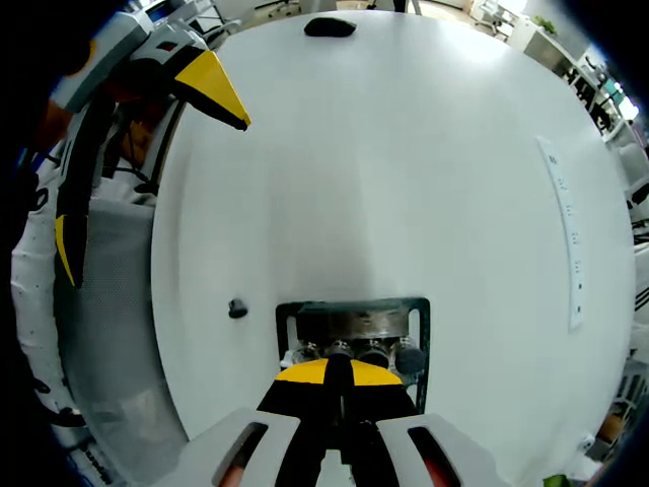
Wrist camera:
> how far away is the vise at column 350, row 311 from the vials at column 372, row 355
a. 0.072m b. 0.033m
b
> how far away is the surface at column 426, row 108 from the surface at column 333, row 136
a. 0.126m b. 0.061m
a
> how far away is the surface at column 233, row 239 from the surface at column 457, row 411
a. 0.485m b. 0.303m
b
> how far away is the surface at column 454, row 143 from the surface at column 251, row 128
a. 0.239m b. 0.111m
a
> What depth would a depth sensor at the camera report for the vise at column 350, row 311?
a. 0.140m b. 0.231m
a
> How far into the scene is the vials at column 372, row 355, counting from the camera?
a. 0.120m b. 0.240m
a
